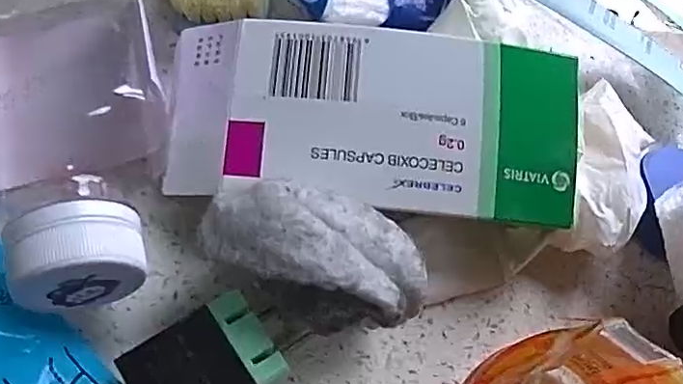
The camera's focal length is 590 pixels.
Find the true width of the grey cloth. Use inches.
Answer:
1.4
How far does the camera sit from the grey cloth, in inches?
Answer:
5.3
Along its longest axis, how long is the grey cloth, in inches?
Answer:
2.4
